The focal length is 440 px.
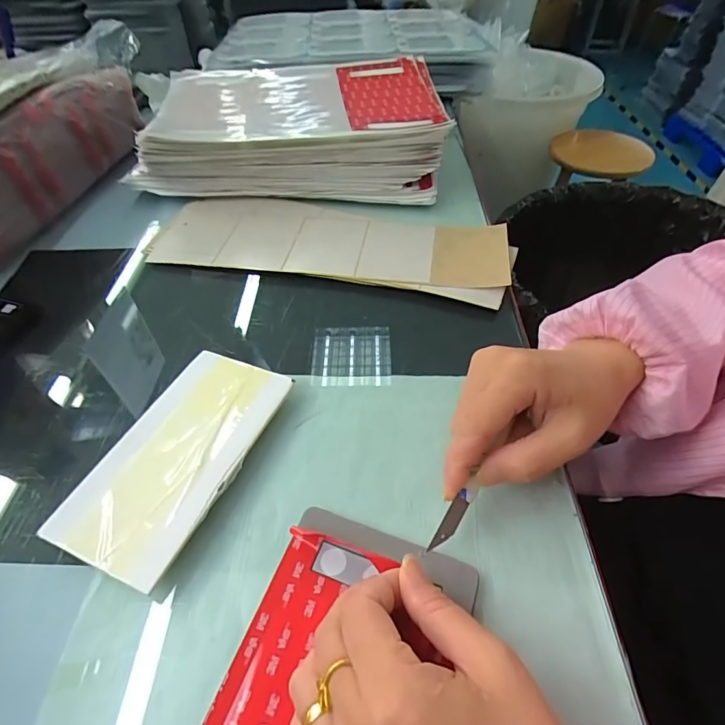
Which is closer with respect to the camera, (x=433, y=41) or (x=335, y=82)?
(x=335, y=82)

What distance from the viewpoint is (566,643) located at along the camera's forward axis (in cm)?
21.6

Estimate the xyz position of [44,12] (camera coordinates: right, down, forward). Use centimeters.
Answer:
(-48.4, -53.3, 66.6)

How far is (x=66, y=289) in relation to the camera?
498 millimetres

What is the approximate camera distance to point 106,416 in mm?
1315

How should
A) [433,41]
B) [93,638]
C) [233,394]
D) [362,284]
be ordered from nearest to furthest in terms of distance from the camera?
[93,638] → [233,394] → [362,284] → [433,41]

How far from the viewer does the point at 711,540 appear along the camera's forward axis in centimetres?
36.4

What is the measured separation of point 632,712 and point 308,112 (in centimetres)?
54.9

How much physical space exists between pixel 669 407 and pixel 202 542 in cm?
28.1

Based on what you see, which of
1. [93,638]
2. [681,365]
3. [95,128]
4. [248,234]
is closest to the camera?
[93,638]

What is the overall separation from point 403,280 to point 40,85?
17.19 inches

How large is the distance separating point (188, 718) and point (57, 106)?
572mm

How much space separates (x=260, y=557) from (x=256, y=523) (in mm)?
19

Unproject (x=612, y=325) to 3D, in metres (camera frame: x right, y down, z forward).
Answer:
(0.154, -0.023, 0.269)

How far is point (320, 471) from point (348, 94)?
1.481 ft

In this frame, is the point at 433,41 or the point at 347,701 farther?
the point at 433,41

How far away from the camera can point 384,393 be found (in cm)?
31.5

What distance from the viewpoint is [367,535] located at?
241mm

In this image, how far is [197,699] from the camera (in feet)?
0.653

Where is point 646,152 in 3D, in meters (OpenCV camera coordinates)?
(0.896, -0.663, 1.379)

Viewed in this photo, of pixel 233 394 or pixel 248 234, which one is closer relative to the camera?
pixel 233 394

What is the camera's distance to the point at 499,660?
0.169 metres

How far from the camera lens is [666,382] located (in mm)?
253
